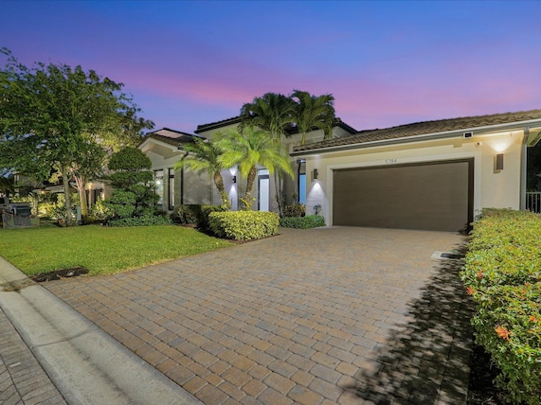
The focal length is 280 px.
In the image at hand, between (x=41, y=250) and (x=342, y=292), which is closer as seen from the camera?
(x=342, y=292)

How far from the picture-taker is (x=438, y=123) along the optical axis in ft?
42.3

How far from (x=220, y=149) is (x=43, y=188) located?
30.5 m

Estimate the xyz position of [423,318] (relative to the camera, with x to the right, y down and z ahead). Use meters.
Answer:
(1.94, 1.48, 3.66)

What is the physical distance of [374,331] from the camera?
3323 millimetres

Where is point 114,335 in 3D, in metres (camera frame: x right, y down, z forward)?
(-1.86, 1.58, 3.30)

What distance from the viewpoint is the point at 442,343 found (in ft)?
10.1

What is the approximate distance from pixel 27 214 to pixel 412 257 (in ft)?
67.0

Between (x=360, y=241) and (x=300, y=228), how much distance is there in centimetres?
384

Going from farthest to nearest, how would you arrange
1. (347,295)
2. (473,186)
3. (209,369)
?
1. (473,186)
2. (347,295)
3. (209,369)

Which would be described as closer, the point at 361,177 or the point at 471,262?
the point at 471,262

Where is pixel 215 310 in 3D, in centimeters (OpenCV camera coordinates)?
(-78, 153, 396)

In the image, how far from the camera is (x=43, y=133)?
555 inches

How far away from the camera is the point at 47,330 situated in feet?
11.3

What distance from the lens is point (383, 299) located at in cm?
429

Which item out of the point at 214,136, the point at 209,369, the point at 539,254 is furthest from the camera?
the point at 214,136

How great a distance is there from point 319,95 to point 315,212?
6.71 m

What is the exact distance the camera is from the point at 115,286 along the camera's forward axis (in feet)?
16.7

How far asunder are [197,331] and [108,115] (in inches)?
672

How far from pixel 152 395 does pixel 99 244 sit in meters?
8.34

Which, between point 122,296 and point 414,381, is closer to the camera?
point 414,381

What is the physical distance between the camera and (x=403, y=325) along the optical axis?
11.3 ft

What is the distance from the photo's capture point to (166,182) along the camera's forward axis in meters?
18.7
